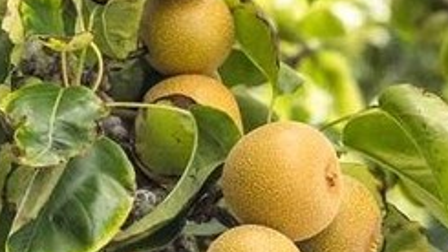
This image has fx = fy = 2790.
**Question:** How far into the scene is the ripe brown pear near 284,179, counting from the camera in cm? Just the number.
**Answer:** 138

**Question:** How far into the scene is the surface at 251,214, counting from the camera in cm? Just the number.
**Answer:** 139

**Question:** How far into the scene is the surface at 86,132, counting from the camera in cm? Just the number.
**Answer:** 137

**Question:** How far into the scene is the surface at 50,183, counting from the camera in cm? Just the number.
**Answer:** 140

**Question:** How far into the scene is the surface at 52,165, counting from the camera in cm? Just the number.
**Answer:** 138

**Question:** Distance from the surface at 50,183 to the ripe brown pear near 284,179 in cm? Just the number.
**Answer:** 12

